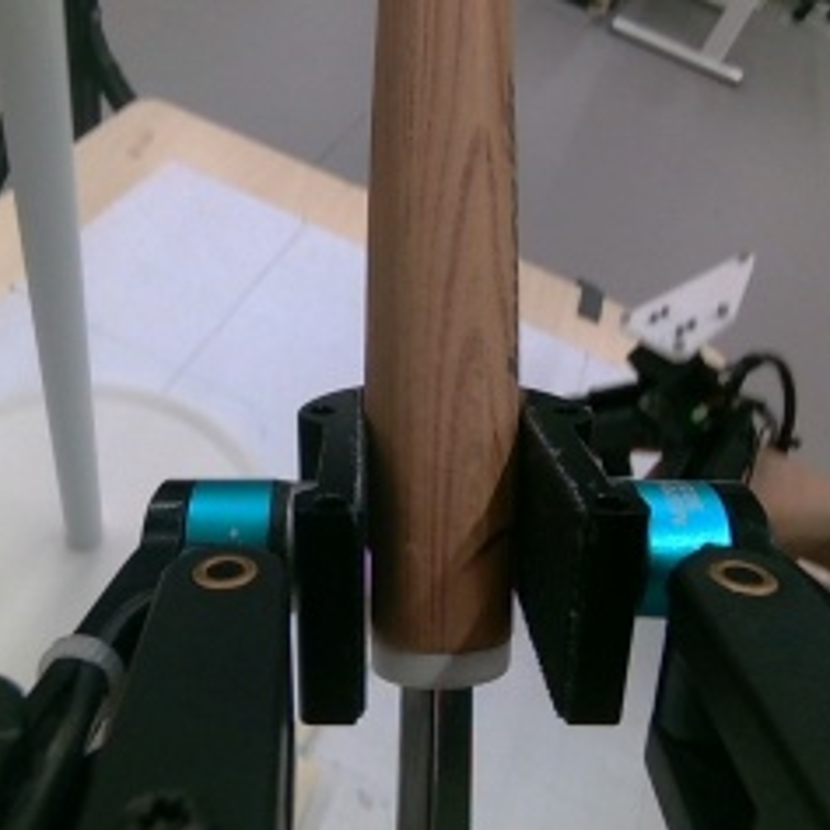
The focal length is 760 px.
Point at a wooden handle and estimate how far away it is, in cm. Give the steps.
Position in the image: (443, 236)
Endpoints: (369, 327), (516, 327)
Apparent size = 516 − 369 = 147 px
Real size ≈ 1.8 cm
Depth = focal length × real size ÷ apparent size = 760 × 1.8 ÷ 147 = 9.3 cm
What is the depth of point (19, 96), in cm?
20.5
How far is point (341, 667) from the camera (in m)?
0.080
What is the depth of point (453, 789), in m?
0.093
